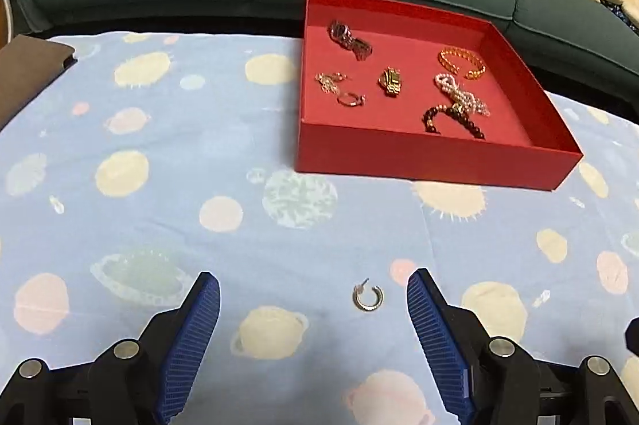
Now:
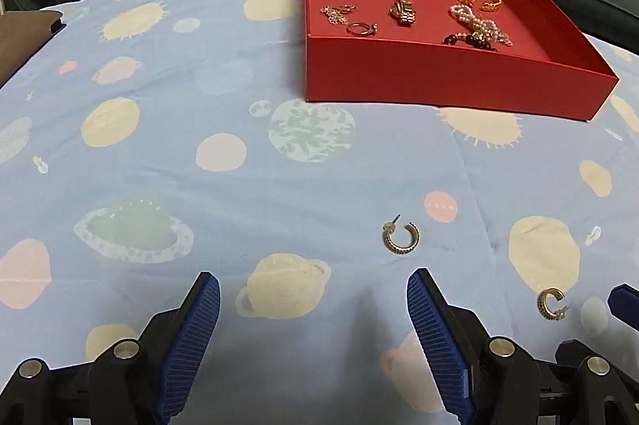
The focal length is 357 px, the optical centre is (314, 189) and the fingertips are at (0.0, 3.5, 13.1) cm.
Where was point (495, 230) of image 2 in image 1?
[450, 293]
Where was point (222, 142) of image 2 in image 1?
[222, 205]
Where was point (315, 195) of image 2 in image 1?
[299, 258]
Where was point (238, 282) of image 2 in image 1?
[231, 327]
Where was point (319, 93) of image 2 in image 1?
[308, 166]
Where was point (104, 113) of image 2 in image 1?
[117, 163]
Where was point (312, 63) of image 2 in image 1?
[304, 144]
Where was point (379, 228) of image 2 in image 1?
[350, 289]
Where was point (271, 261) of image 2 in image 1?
[260, 312]
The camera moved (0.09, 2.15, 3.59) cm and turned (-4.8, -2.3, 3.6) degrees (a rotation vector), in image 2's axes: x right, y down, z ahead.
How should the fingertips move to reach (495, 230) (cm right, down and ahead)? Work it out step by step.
Same point in image 1: (450, 293)
Lens distortion: too large to triangulate
Depth by eye ≈ 17.4 cm
Right of the camera ≈ 9.8 cm
Down from the camera ≈ 2.2 cm
Offset = (right, down, depth) - fingertips = (9.8, 2.2, 17.4) - (0.0, 3.5, 13.1) = (9.8, -1.3, 4.3) cm
Between the fingers? no
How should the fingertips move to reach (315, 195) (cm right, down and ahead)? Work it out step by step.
Same point in image 1: (299, 258)
Lens distortion: small
Without the rotation = (299, 258) rotated by (4.8, 2.3, -3.6) degrees = (317, 228)
Disparity in y = 228 - 195 = 33 px
Pixels from centre = 228 - 189 = 39 px
Depth = (focal length × move down - pixels from centre × move ahead) / disparity = (357 × 2.15 - 39 × 3.59) / 33 = (767.55 - 140.01) / 33 = 627.54 / 33 = 19.0 cm
Right of the camera = (x - centre x) × depth / focal length = (315 - 314) × 19.0 / 357 = 0.1 cm
Down from the camera = (y - centre y) × depth / focal length = (195 - 189) × 19.0 / 357 = 0.3 cm
Offset = (right, down, depth) - fingertips = (0.1, 0.3, 19.0) - (0.0, 3.5, 13.1) = (0.1, -3.2, 5.9) cm
Between the fingers? no
